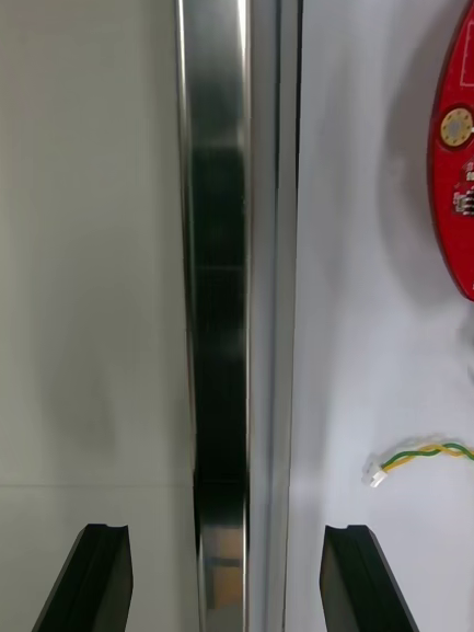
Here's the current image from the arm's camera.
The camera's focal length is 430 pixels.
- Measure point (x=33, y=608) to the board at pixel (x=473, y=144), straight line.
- 175 millimeters
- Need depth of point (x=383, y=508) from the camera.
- 122 millimeters
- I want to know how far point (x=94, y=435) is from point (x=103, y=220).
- 57 millimeters
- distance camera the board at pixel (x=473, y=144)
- 79 millimeters
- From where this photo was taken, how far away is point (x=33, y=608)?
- 134 millimeters
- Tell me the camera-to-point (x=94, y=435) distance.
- 114 millimeters
